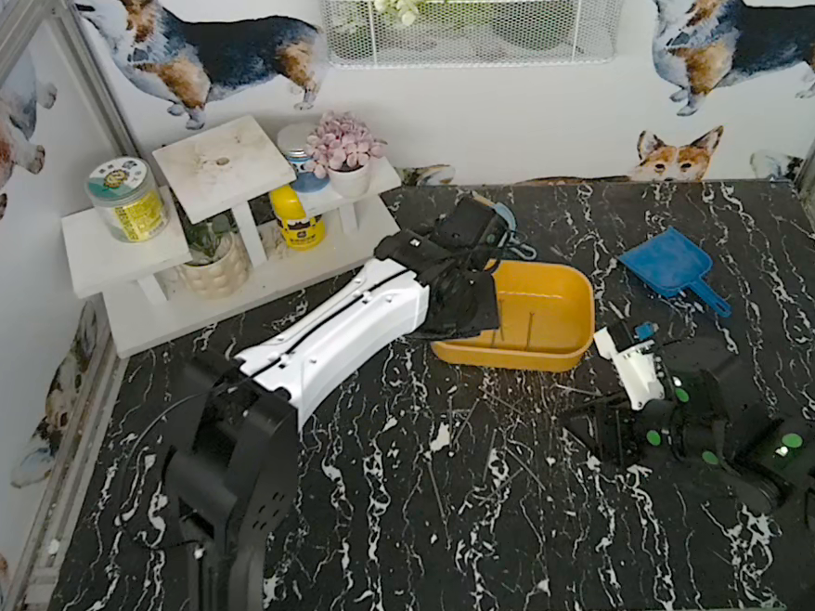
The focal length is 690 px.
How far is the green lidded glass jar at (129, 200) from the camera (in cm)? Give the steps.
Edge pixels: (108, 158), (150, 242)
True size: about 12.3 cm
Size in the image = sqrt((150 - 108)^2 + (242 - 158)^2) = 94 px
Depth = focal length * true size / size in the image = 690 * 12.3 / 94 = 90.3 cm
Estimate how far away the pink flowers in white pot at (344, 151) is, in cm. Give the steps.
Edge pixels: (324, 179), (364, 123)
True size: about 9.4 cm
Size in the image = sqrt((364 - 324)^2 + (179 - 123)^2) = 69 px
Depth = focal length * true size / size in the image = 690 * 9.4 / 69 = 94.0 cm
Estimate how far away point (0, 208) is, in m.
0.85
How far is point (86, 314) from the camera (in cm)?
106.2
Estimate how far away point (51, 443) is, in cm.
96.6
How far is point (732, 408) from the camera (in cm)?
61.0
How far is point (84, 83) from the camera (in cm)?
104.9
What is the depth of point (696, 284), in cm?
108.3
